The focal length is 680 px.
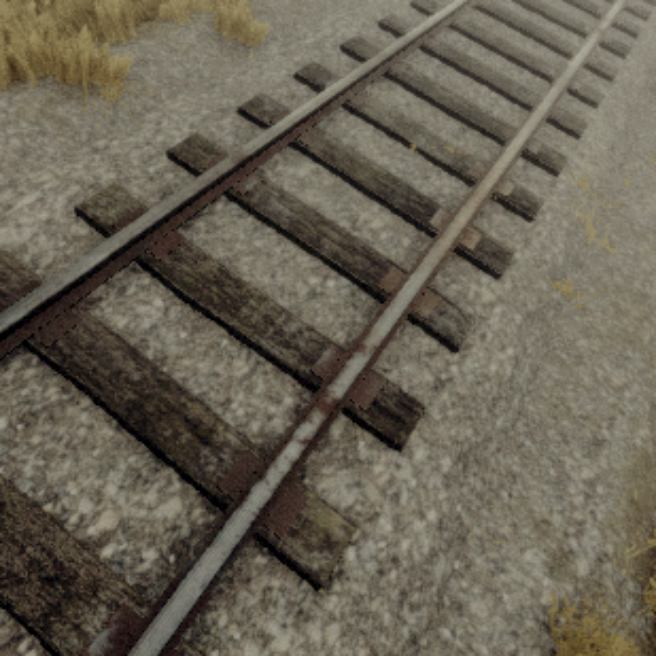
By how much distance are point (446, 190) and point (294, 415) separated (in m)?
2.96

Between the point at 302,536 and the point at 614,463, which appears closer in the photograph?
the point at 302,536

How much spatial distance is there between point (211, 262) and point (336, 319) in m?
0.90

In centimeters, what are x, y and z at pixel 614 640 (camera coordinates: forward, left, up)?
(358, -129, -144)

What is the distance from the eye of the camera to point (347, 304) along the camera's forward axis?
4.65 meters

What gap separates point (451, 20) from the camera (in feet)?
27.5

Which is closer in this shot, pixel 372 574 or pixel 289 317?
pixel 372 574

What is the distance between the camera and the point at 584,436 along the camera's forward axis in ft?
16.3

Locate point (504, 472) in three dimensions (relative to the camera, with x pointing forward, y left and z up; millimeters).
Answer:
(4490, -1029, -865)

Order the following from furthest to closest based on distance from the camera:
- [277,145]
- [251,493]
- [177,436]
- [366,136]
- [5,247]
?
[366,136], [277,145], [5,247], [177,436], [251,493]

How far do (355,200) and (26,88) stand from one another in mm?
2824

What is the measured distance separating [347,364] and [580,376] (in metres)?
2.17

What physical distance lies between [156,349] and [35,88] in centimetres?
282

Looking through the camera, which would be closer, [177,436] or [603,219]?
[177,436]

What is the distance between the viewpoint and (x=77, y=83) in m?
5.28

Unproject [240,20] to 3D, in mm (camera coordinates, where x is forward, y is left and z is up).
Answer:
(6555, 881, 3083)

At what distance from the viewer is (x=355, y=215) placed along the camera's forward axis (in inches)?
209

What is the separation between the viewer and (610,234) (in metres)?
6.87

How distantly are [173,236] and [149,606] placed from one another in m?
2.29

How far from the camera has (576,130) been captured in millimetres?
7598

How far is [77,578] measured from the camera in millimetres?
2839

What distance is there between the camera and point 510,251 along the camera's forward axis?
224 inches

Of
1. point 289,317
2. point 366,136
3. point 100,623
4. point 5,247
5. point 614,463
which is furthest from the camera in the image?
point 366,136
